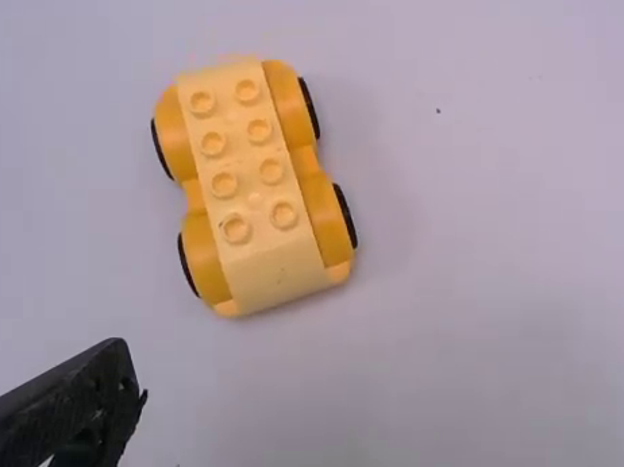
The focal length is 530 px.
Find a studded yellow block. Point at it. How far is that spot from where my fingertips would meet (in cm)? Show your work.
Where the fingertips would meet: pixel (395, 367), depth ≈ 9.5 cm
Studded yellow block: pixel (269, 238), depth ≈ 17.6 cm
Ahead = object depth - fingertip depth = 17.6 - 9.5 = 8.1 cm
Right of the fingertips ≈ -4.1 cm
Down from the fingertips ≈ -1.3 cm
Distance = √(ahead² + right² + down²) = √(8.1² + (-4.1)² + (-1.3)²) = 9.2 cm
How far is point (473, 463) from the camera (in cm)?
19.1
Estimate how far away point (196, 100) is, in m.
0.186
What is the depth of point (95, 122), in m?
0.222
